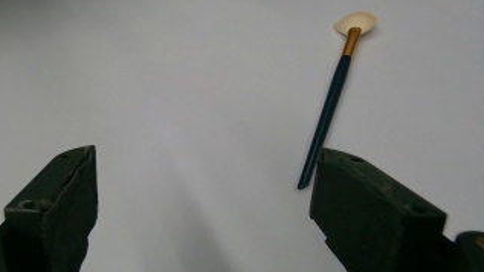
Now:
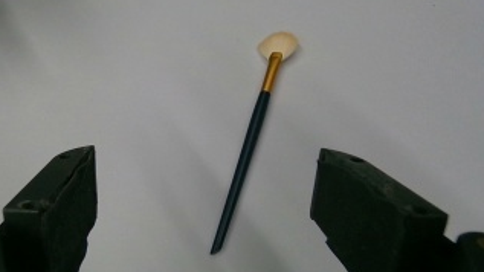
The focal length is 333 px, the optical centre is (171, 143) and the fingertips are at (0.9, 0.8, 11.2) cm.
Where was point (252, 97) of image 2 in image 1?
[330, 64]
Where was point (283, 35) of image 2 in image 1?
[362, 15]
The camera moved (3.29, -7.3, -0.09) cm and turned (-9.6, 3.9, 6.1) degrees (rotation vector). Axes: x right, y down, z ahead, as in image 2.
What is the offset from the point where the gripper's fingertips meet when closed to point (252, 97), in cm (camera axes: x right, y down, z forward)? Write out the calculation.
Same point in image 1: (330, 64)
Lens distortion: small
Without the rotation = (330, 64) rotated by (9.6, -3.9, -6.1) degrees = (299, -11)
Shift in y = -11 - 97 = -108 px
Pixels from centre = -11 - 143 = -154 px
Depth = (focal length · move down - pixels from centre · move ahead) / shift = (333 · (-7.3) - (-154) · (-0.09)) / (-108) = (-2430.9 - 13.86) / (-108) = -2444.76 / (-108) = 22.6 cm
Right of the camera = (x - centre x) · depth / focal length = (252 - 171) · 22.6 / 333 = 5.5 cm
Down from the camera = (y - centre y) · depth / focal length = (97 - 143) · 22.6 / 333 = -3.1 cm
Offset = (right, down, depth) - fingertips = (5.5, -3.1, 22.6) - (0.9, 0.8, 11.2) = (4.6, -3.9, 11.4) cm
Would the fingertips close on that exact spot? no
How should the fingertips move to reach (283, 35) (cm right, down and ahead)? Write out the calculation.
Same point in image 1: (362, 15)
Lens distortion: small
Without the rotation = (362, 15) rotated by (9.6, -3.9, -6.1) degrees = (330, -68)
Shift in y = -68 - 35 = -103 px
Pixels from centre = -68 - 143 = -211 px
Depth = (focal length · move down - pixels from centre · move ahead) / shift = (333 · (-7.3) - (-211) · (-0.09)) / (-103) = (-2430.9 - 18.99) / (-103) = -2449.89 / (-103) = 23.8 cm
Right of the camera = (x - centre x) · depth / focal length = (283 - 171) · 23.8 / 333 = 8.0 cm
Down from the camera = (y - centre y) · depth / focal length = (35 - 143) · 23.8 / 333 = -7.7 cm
Offset = (right, down, depth) - fingertips = (8.0, -7.7, 23.8) - (0.9, 0.8, 11.2) = (7.1, -8.5, 12.6) cm
Would the fingertips close on that exact spot? no
